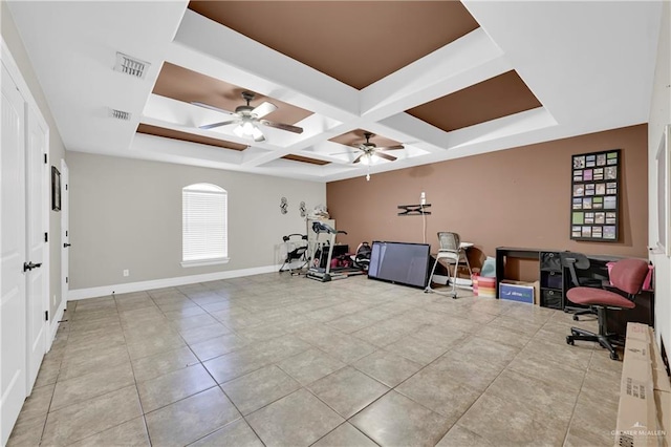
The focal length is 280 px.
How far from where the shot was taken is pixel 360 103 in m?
3.56

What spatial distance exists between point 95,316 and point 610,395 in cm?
584

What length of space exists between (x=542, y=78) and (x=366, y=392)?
128 inches

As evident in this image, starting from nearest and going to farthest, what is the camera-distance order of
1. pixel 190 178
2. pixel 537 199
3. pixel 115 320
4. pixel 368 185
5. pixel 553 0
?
pixel 553 0
pixel 115 320
pixel 537 199
pixel 190 178
pixel 368 185

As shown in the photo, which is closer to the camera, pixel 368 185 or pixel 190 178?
pixel 190 178

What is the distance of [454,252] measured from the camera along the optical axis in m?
5.22

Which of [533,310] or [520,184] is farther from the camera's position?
[520,184]

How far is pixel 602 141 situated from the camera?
423 centimetres

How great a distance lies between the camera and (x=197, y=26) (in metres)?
2.28

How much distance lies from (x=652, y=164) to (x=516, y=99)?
1.61 meters

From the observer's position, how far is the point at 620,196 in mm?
4043

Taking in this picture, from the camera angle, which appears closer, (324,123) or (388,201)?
(324,123)

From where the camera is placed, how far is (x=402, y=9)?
2.27 m

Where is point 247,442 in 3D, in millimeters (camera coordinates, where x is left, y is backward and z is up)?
(526, -1712, -1314)

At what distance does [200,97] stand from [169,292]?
12.3 feet

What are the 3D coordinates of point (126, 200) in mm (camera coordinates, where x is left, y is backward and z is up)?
(4070, -5543, 439)

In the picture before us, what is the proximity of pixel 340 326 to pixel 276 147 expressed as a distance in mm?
3326

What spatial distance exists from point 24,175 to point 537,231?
6400mm

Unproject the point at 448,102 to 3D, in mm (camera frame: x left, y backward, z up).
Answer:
(-1560, -3943, 1676)

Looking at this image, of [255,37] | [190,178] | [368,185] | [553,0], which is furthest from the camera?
[368,185]

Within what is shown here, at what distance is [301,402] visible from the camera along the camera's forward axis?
2090 mm

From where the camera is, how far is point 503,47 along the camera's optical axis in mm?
2240

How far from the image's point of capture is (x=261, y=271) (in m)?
7.41
